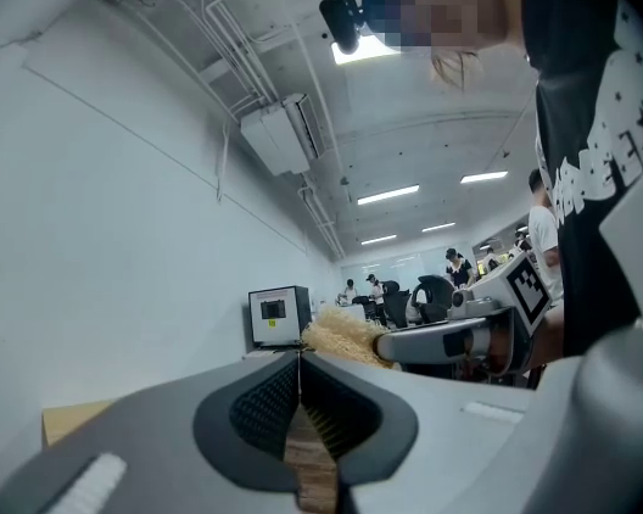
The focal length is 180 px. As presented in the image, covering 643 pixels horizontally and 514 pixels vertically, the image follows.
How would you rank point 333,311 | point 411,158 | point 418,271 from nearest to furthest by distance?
point 333,311 < point 411,158 < point 418,271

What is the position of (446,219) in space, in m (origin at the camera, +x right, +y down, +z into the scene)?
(3.722, -1.097, 4.984)

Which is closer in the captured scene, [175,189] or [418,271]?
[175,189]

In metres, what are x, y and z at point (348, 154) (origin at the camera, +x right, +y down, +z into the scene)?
(0.484, -1.700, 2.835)

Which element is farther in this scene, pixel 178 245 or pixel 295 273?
pixel 295 273

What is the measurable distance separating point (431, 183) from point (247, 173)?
4038 mm

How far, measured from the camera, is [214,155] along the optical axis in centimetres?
136.5

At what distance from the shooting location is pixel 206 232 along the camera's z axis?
1174 mm

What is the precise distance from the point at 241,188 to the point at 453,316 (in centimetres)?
199.3

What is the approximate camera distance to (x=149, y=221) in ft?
2.43

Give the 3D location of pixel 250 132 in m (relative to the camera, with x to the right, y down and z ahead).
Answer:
(-0.676, -1.259, 1.540)

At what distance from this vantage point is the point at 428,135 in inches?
101.07

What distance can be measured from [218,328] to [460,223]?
21.055ft

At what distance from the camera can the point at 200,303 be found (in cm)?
100.9

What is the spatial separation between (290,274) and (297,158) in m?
1.54

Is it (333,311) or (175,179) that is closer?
(333,311)

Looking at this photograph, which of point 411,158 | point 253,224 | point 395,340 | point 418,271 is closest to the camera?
point 395,340

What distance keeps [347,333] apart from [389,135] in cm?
324.9

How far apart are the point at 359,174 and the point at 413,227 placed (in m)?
2.69

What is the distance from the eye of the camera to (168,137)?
87.4 cm

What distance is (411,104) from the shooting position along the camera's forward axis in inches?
76.15

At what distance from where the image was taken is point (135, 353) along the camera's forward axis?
0.54m

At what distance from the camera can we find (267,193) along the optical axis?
2322mm
